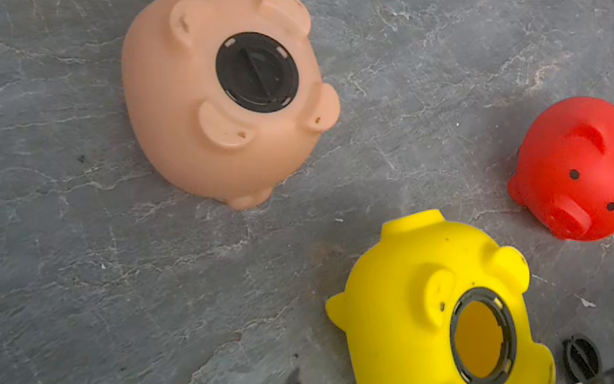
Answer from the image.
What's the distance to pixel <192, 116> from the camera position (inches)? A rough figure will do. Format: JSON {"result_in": 11}
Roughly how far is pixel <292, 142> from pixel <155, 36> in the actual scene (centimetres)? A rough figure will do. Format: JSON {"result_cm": 8}
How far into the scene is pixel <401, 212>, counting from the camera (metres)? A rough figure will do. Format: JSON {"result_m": 0.39}
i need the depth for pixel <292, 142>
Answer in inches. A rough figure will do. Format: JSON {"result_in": 11}
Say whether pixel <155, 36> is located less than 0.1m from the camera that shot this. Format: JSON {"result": false}
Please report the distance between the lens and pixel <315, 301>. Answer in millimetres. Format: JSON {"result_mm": 345}
